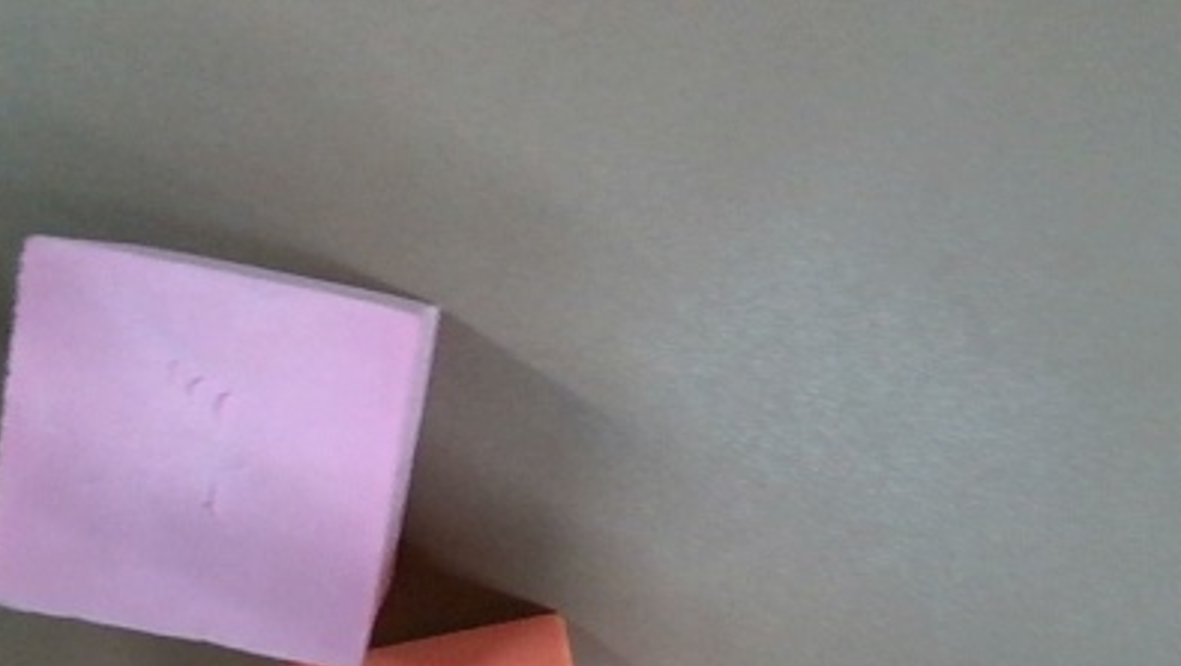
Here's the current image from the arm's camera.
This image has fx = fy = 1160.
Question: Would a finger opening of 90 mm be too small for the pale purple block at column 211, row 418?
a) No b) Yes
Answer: a)

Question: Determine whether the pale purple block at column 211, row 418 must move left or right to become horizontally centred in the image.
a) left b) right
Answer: b)

